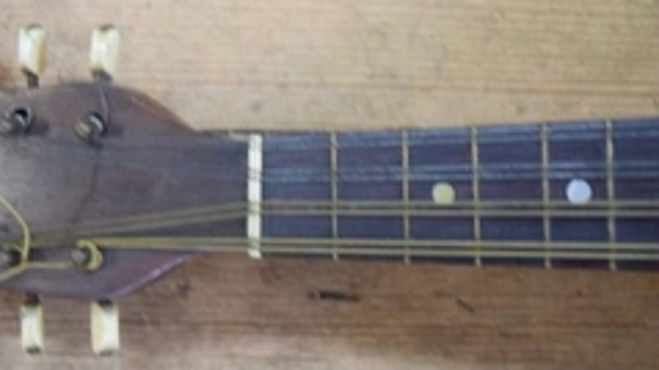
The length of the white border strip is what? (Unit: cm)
Roughly 3.0 cm at its longest.

